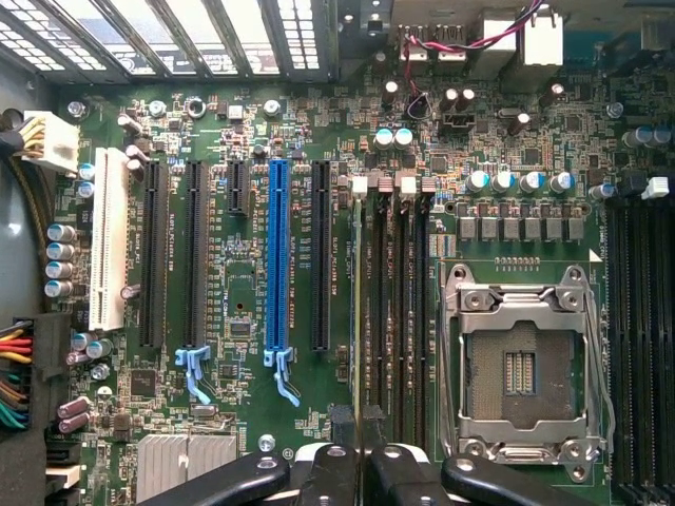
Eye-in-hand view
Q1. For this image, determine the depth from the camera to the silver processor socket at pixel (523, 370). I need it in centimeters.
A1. Its depth is about 20 cm.

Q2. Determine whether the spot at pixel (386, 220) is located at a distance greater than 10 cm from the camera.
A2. Yes

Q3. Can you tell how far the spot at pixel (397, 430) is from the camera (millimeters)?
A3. The depth is 196 mm.

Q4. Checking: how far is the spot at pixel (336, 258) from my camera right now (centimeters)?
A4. Close to 20 cm.

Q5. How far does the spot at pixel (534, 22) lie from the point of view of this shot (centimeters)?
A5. Roughly 18 cm from the viewpoint.

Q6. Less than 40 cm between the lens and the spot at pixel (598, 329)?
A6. Yes

